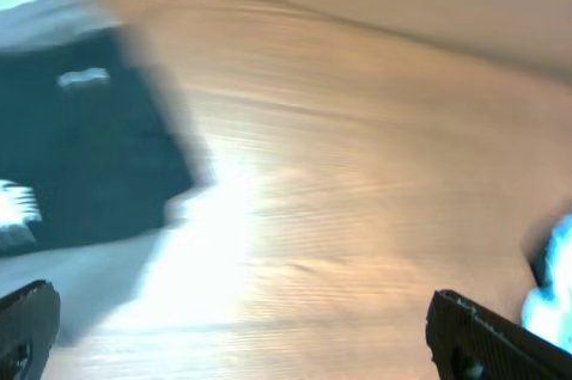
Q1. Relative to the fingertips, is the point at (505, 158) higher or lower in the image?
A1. higher

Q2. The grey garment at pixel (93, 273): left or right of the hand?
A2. left

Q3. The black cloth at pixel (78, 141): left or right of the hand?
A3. left

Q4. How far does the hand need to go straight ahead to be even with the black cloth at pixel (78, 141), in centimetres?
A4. 21.1

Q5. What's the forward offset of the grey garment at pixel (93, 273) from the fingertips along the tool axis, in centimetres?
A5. 19.3

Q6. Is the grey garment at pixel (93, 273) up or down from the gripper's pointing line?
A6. down

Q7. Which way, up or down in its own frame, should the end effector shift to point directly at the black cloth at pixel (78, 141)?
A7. down

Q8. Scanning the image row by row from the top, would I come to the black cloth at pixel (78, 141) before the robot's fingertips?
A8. yes

